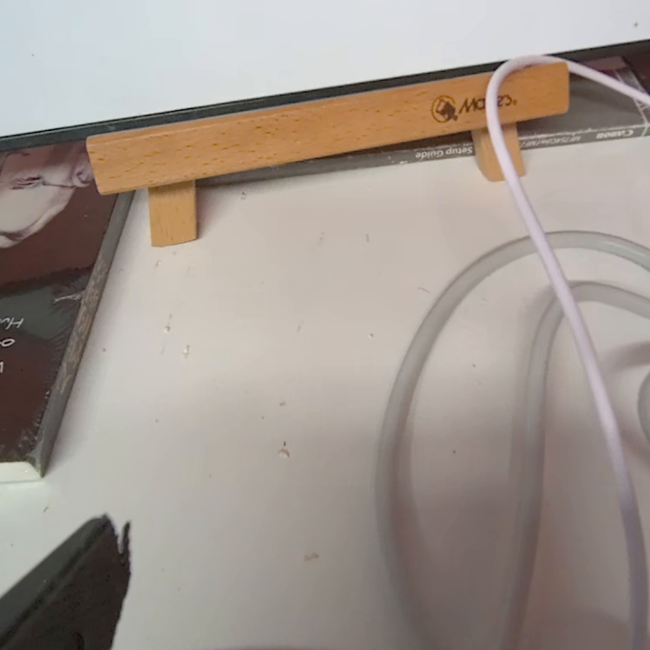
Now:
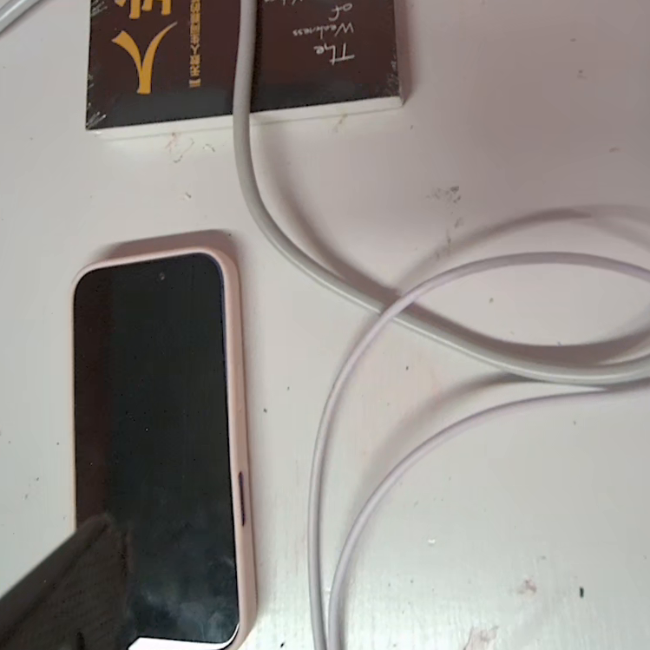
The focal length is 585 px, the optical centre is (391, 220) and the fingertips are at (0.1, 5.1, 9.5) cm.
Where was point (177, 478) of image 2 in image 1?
out of view
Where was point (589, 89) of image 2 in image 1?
[291, 468]
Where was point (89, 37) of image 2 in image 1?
out of view
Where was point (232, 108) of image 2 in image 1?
out of view
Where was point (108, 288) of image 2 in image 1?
out of view
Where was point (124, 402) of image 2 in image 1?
out of view
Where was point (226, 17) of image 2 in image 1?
out of view
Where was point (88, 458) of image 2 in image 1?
out of view
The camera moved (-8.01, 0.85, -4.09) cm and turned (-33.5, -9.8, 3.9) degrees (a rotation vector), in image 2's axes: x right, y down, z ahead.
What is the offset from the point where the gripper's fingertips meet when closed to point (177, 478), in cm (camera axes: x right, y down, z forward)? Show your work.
Match in image 1: out of view, so can't triangulate
Depth by eye ≈ 23.6 cm
Right of the camera ≈ -8.6 cm
Down from the camera ≈ 9.7 cm
From the fingertips = (right, down, depth) − fingertips = (-8.6, 9.7, 23.6) − (0.1, 5.1, 9.5) = (-8.7, 4.6, 14.1) cm
Would the fingertips close on that exact spot? no
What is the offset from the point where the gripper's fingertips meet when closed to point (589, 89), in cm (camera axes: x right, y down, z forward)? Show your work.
Match in image 1: (291, 468)
Lens distortion: small
Without the rotation = (291, 468) rotated by (33.5, 9.8, -3.9) degrees = (402, 112)
Disparity in x = 402 − 589 = -187 px
Pixels from centre = 402 − 391 = 11 px
Depth = (focal length × move right − pixels from centre × move ahead) / disparity = (585 × (-8.01) − 11 × (-4.09)) / (-187) = (-4685.85 − (-44.99)) / (-187) = -4640.86 / (-187) = 24.8 cm
Right of the camera ≈ 8.4 cm
Down from the camera ≈ -5.2 cm
From the fingertips = (right, down, depth) − fingertips = (8.4, -5.2, 24.8) − (0.1, 5.1, 9.5) = (8.3, -10.3, 15.3) cm
Would the fingertips close on that exact spot? no
